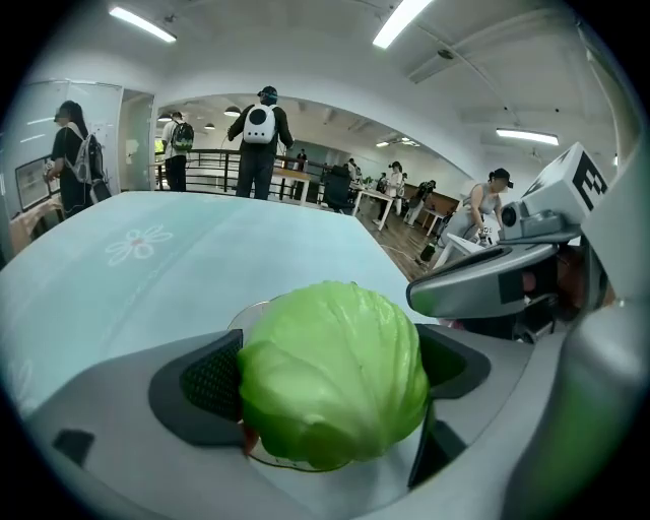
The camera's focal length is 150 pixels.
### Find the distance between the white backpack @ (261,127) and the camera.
110.4 cm

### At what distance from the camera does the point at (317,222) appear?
46.8 cm

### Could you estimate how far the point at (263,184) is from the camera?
148.4 cm

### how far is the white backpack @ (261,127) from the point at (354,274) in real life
163.7 cm

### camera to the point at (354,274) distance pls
28.5 cm

